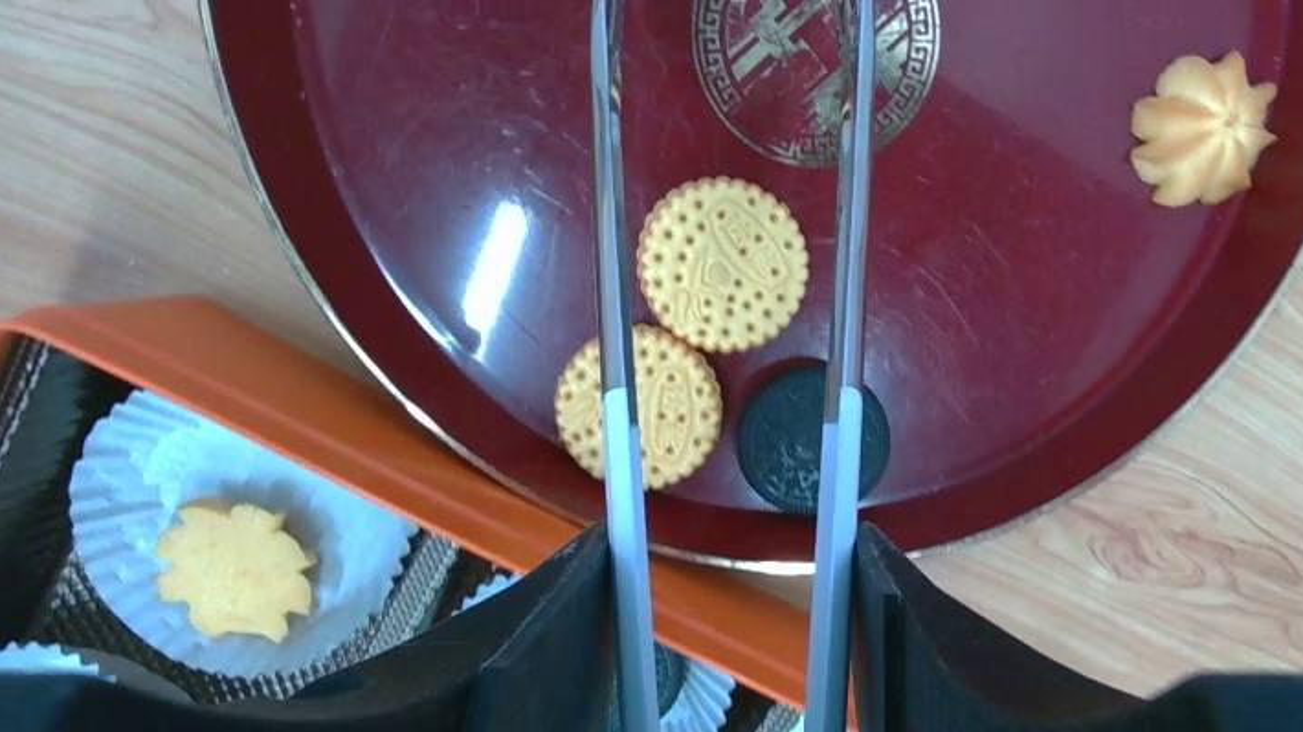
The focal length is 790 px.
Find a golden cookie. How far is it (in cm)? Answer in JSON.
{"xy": [723, 246], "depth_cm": 21.9}
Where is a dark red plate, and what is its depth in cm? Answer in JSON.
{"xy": [1063, 298], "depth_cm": 24.4}
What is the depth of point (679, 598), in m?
0.217
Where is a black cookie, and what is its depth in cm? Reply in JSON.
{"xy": [782, 417], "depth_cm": 23.2}
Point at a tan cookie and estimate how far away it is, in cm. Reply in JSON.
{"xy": [237, 560], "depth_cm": 22.5}
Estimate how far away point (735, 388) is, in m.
0.238
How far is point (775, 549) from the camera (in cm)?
23.6
